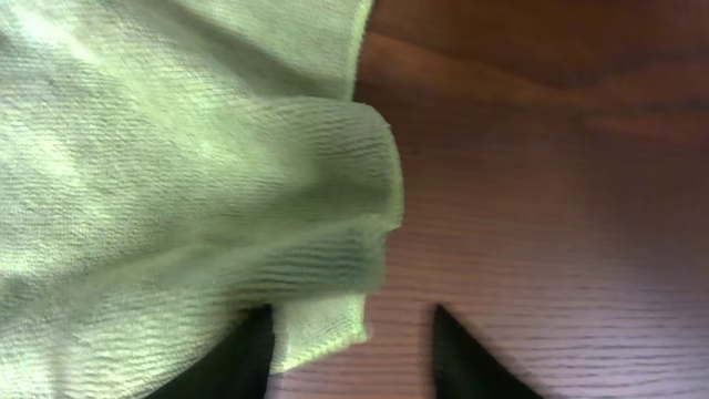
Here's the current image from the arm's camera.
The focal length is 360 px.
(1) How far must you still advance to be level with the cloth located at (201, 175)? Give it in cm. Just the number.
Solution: 5.1
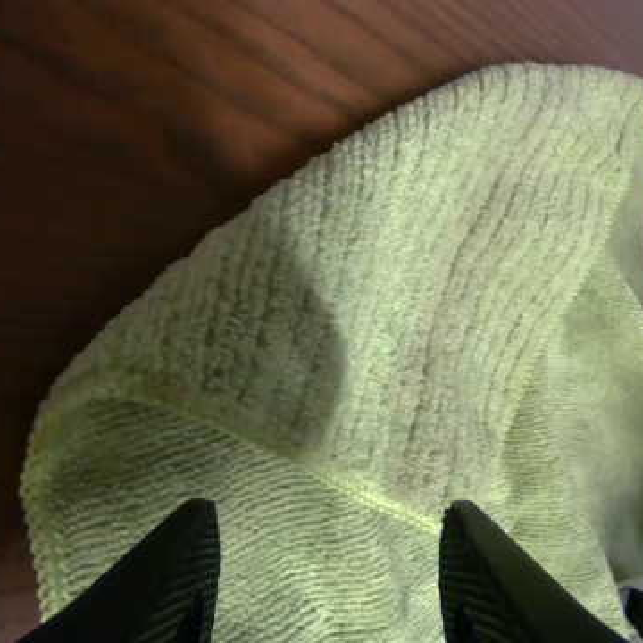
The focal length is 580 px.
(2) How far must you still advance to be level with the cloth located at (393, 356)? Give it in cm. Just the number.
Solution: 6.7
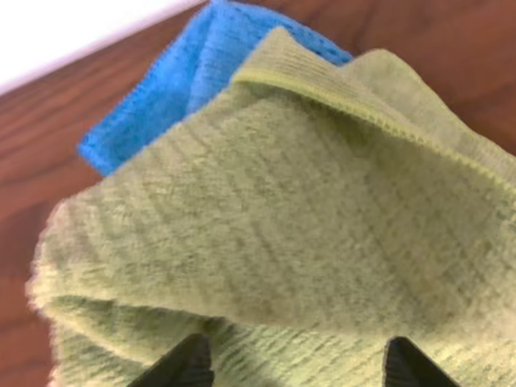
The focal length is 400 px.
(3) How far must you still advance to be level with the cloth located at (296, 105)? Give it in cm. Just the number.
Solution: 7.4
